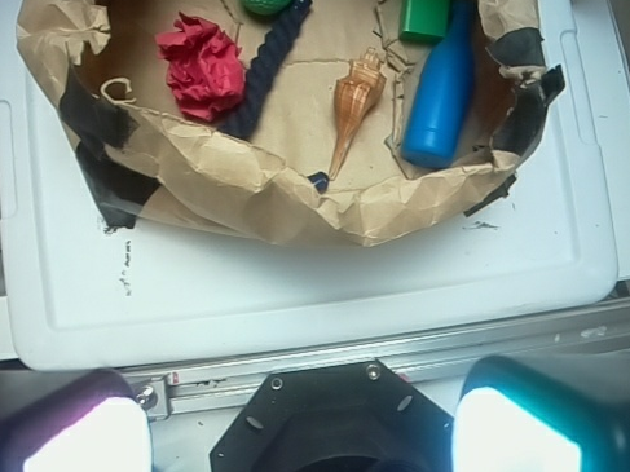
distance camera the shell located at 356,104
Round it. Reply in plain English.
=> Along the camera's viewing axis, the shell located at 356,104 is 27 cm out.
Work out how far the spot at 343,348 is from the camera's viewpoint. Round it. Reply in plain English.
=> The range from the camera to the spot at 343,348 is 28 cm.
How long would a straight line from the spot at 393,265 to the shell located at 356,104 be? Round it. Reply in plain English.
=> A straight line from the spot at 393,265 to the shell located at 356,104 would be 10 cm long.
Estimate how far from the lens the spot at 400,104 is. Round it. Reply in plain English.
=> The distance from the camera to the spot at 400,104 comes out to 29 cm.
